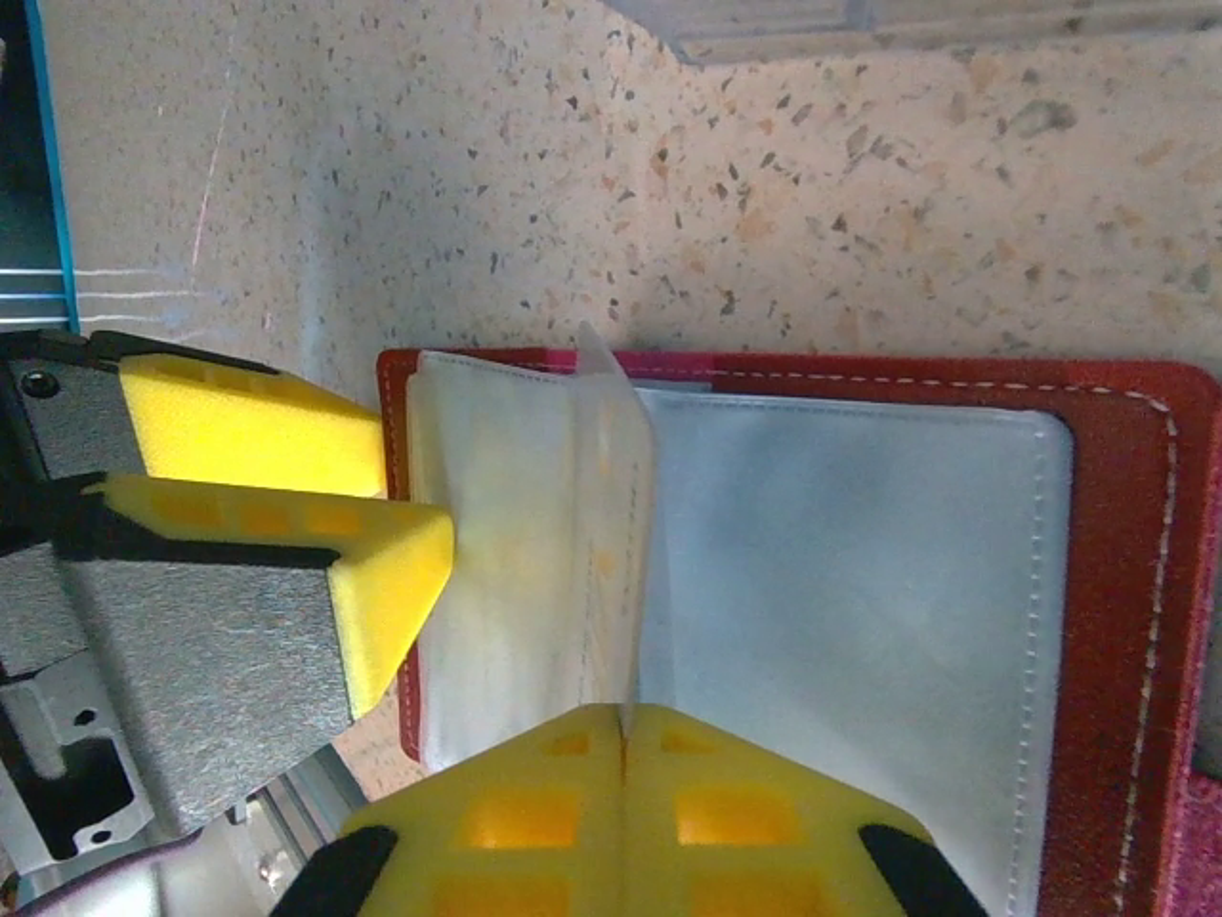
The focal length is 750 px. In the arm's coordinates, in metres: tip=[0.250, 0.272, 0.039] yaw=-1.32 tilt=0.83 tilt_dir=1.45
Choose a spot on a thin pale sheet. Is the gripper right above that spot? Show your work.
Thin pale sheet: at (615, 535)
Going straight down, the gripper lands at: (735, 683)
Offset right in the picture: about -0.019 m
Offset up in the picture: about 0.020 m
Picture right, in the arm's axes = (cos(yaw), sin(yaw)) = (cos(-1.32), sin(-1.32)) = (0.248, -0.969)
Picture up, in the arm's axes = (-sin(yaw), cos(yaw)) = (0.969, 0.248)
Move = offset right * picture right + offset up * picture up = -0.019 * (0.248, -0.969) + 0.020 * (0.969, 0.248) = (0.015, 0.023) m
New position = tip + move = (0.250, 0.272) + (0.015, 0.023) = (0.265, 0.295) m
Length of the move = sqrt(0.015^2 + 0.023^2) = 0.027 m
Lined up (within 0.02 m)? 0.027 >= 0.02, so no
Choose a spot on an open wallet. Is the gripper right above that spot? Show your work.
Open wallet: at (1125, 574)
Going straight down, the gripper lands at: (735, 683)
Offset right in the picture: about 0.046 m
Offset up in the picture: about 0.026 m
Picture right, in the arm's axes = (cos(yaw), sin(yaw)) = (cos(-1.32), sin(-1.32)) = (0.248, -0.969)
Picture up, in the arm's axes = (-sin(yaw), cos(yaw)) = (0.969, 0.248)
Move = offset right * picture right + offset up * picture up = 0.046 * (0.248, -0.969) + 0.026 * (0.969, 0.248) = (0.037, -0.038) m
New position = tip + move = (0.250, 0.272) + (0.037, -0.038) = (0.287, 0.234) m
Length of the move = sqrt(0.037^2 + (-0.038)^2) = 0.053 m
Lined up (within 0.02 m)? 0.053 >= 0.02, so no
